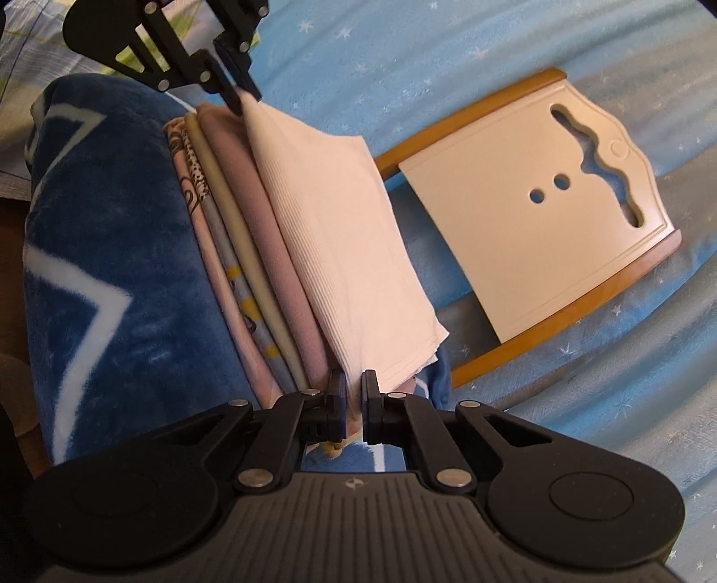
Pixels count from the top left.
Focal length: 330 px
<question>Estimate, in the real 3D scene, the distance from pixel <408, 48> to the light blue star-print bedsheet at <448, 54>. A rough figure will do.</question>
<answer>8 cm</answer>
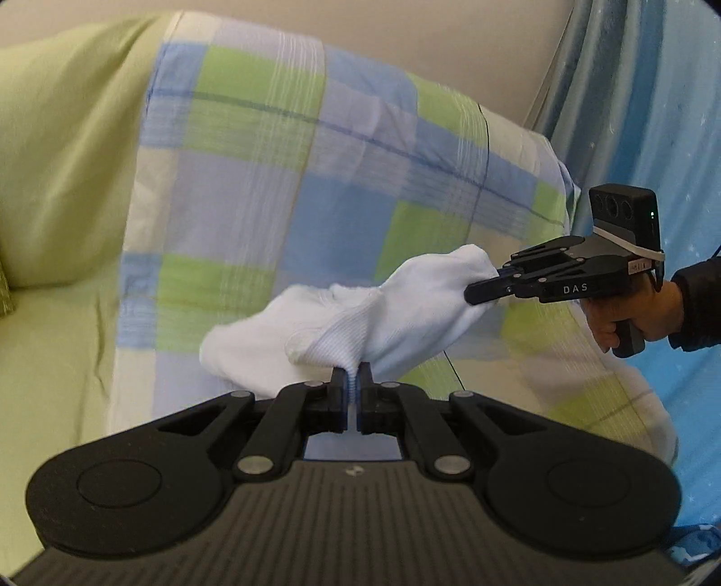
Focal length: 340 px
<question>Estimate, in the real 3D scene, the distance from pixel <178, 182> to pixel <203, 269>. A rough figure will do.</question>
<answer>13 cm</answer>
